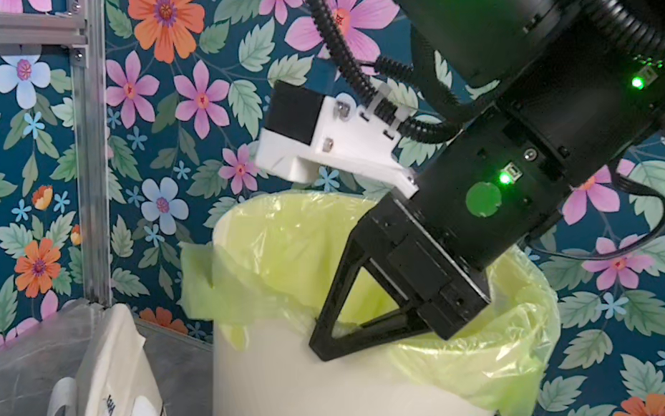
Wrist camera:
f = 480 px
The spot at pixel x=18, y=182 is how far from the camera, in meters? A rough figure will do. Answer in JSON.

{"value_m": 0.64}

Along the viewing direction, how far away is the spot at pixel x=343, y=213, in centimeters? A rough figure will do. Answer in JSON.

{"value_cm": 47}

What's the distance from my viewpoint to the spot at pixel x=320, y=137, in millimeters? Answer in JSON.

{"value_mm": 274}

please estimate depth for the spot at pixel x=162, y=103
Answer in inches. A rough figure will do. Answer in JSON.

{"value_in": 28}

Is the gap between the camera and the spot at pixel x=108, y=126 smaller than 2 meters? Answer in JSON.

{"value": true}

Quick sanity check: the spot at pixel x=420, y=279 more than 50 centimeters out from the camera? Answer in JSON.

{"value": false}

